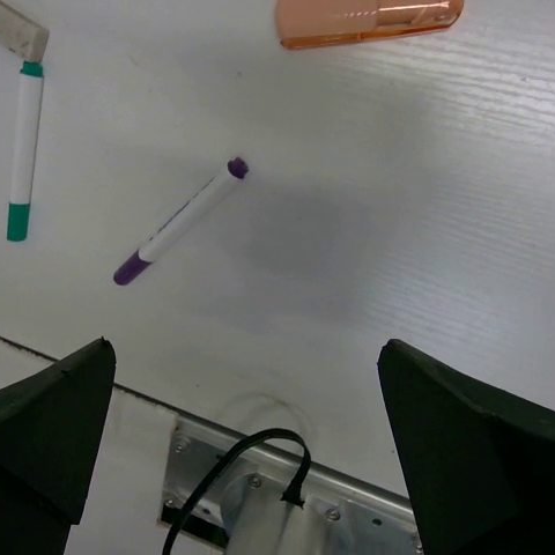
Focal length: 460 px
Q: If the arm picks up objects in order from the left of the image to the right, which does it grab first, the teal-ended pen located at (31, 74) or the purple-ended pen located at (235, 172)?
A: the teal-ended pen
Q: Which side of the teal-ended pen located at (31, 74), right or left, should a spoon go if it must sit between the teal-ended pen located at (31, 74) and the purple-ended pen located at (235, 172) in the picture?
A: right
